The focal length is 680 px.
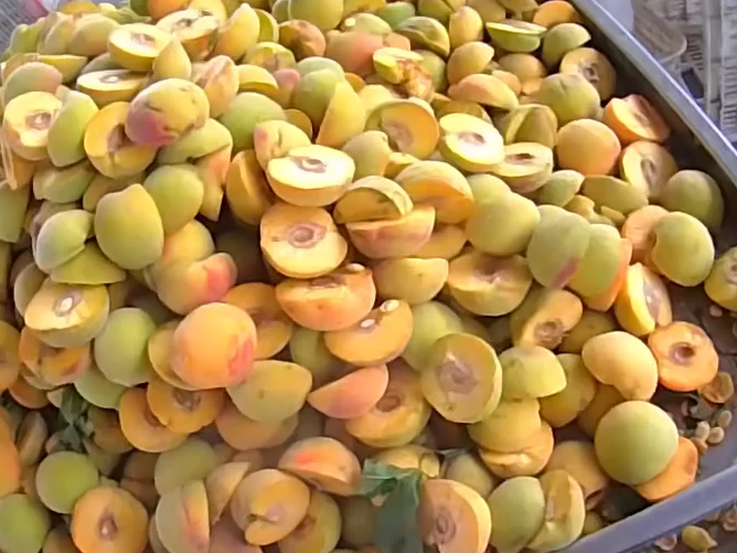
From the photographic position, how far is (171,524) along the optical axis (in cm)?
48.5

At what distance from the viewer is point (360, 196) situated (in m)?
0.496

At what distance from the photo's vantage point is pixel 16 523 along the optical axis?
0.576m

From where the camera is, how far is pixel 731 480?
1.330 feet

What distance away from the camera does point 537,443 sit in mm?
489

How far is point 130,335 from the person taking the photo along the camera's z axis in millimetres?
503

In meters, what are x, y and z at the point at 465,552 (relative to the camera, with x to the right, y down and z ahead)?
(0.066, 0.187, 0.434)

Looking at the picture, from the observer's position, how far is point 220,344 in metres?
0.457

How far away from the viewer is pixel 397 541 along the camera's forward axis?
471 millimetres

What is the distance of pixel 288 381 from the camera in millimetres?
478
